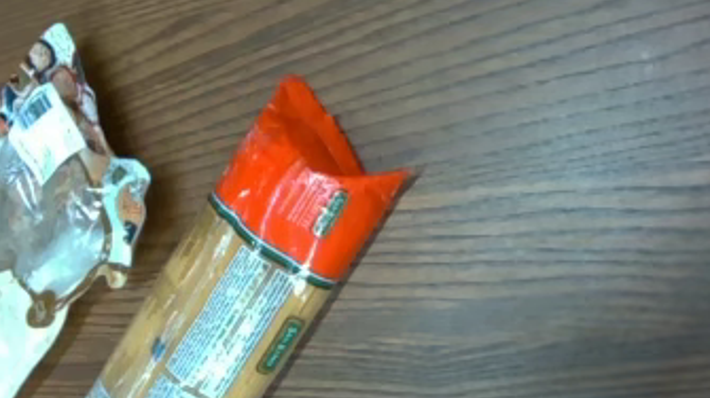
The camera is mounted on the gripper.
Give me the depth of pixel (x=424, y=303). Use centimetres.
Looks like 33.7cm.
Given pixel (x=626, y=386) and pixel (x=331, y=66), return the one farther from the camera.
Farther: pixel (x=331, y=66)
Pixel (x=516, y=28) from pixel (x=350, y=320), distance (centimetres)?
I get 16.3cm.
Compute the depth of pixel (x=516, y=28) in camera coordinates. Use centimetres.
It's about 33.0cm away.
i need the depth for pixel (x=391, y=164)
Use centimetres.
I'd say 34.7cm.
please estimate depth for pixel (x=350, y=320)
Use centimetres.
Roughly 34.8cm.
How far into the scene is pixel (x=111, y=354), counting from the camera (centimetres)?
Its depth is about 36.6cm.
